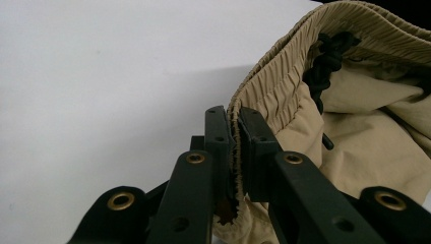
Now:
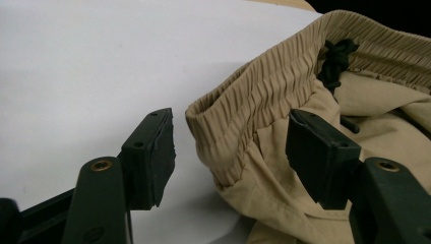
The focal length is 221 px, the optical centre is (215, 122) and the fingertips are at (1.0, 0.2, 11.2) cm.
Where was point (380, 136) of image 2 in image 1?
[358, 135]
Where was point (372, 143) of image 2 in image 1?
[351, 144]
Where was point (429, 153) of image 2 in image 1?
[404, 148]
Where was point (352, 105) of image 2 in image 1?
[337, 105]
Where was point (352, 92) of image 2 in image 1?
[341, 90]
